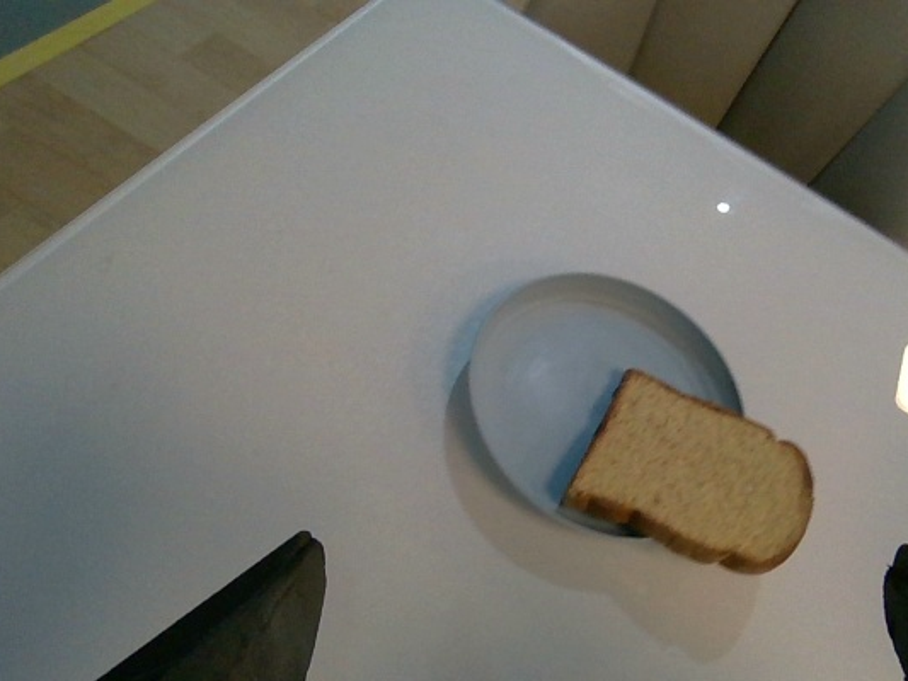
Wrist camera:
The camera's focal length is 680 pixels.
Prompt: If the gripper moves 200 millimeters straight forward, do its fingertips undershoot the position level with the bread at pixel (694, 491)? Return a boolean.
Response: true

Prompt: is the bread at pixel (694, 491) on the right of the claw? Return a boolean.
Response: true

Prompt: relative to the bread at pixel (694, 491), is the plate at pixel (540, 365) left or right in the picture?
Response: left

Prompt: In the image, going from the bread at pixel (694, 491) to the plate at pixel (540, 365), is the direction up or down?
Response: up

